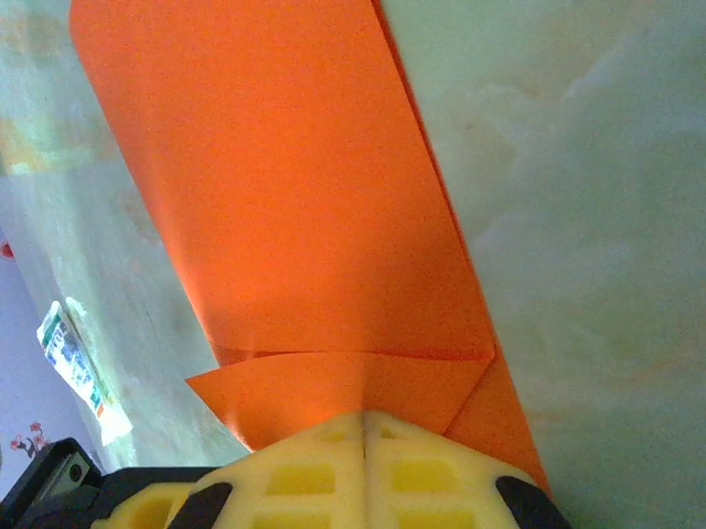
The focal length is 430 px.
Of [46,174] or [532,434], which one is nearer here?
[532,434]

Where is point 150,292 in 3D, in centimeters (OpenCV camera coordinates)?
(-8.5, 1.1, 17.6)

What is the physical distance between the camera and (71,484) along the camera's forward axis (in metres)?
0.150

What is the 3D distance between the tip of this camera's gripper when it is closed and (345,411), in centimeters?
0.6

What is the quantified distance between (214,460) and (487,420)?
0.510 feet

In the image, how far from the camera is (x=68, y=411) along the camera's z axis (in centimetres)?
61.5

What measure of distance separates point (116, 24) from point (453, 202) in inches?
4.30

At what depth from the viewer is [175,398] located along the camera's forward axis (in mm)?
201

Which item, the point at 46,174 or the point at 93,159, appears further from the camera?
the point at 46,174

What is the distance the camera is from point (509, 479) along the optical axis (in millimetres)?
63

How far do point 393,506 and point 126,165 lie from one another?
0.472 ft

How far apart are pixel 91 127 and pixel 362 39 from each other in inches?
5.78

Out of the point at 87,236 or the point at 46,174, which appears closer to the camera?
the point at 87,236

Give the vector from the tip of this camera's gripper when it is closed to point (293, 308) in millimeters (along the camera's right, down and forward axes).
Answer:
(-16, -27, 5)

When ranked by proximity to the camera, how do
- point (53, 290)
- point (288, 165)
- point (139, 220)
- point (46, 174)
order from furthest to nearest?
point (53, 290), point (46, 174), point (139, 220), point (288, 165)

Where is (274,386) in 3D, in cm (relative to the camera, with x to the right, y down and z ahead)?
(-2.2, 3.2, 11.3)

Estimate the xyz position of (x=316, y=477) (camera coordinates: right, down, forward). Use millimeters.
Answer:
(-7, 36, 72)

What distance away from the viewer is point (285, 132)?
0.081 m

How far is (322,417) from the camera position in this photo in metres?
0.103

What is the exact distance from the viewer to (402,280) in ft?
0.240

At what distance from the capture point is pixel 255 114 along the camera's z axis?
0.085m

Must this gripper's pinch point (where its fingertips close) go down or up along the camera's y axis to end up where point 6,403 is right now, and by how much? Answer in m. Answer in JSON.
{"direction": "down", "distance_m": 0.150}

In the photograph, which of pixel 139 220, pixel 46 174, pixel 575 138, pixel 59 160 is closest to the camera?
pixel 575 138

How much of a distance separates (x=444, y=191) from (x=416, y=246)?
0.41 inches

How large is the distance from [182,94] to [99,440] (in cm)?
51.5

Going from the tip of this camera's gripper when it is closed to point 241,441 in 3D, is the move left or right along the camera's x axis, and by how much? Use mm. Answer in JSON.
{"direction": "left", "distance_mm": 40}

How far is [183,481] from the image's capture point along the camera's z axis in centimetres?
13.3
